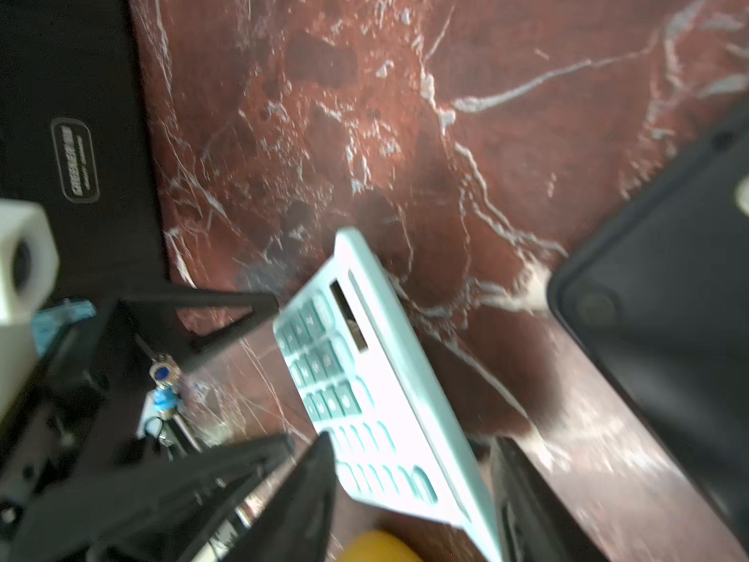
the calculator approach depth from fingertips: 5 cm
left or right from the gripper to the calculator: left
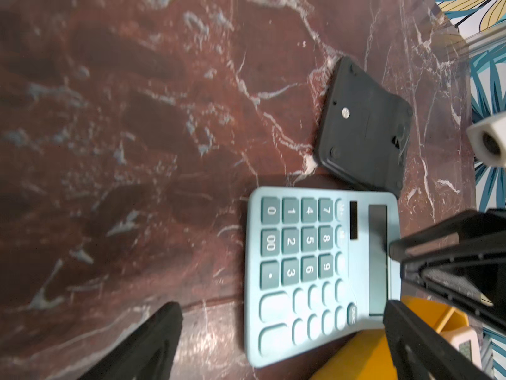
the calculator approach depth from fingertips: 7 cm
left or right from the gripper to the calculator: right
